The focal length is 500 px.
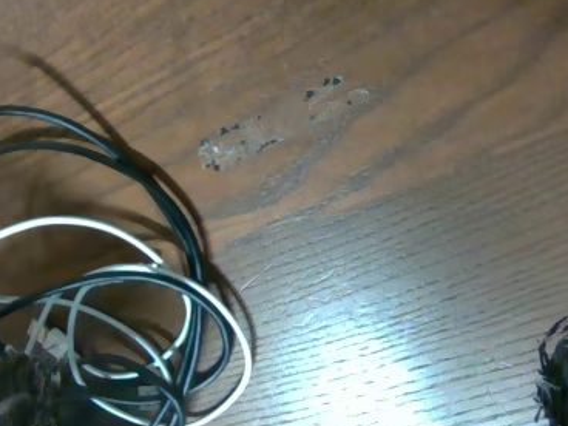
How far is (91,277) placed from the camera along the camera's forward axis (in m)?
0.251

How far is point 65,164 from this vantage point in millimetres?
252

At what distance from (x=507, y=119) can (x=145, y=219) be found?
0.553 feet

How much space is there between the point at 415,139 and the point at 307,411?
14.1 centimetres

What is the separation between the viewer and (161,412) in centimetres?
25.3

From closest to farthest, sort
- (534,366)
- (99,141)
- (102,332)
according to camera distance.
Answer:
(534,366), (99,141), (102,332)

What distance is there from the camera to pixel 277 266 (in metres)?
0.235

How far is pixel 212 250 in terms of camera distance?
24.2cm

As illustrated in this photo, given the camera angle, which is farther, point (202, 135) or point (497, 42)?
point (202, 135)

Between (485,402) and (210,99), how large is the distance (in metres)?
0.184

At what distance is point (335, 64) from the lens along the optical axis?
0.210 m

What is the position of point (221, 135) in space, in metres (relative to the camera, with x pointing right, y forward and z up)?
(-0.028, 0.229, 0.035)

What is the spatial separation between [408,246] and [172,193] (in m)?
0.113

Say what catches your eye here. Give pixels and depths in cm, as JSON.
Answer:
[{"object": "pale scuff", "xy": [284, 127], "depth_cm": 22.1}]

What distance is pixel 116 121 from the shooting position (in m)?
0.240

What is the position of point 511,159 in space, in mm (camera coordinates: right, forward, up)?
(91, 201, 21)

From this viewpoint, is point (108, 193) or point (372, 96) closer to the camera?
point (372, 96)

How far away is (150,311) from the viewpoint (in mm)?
257
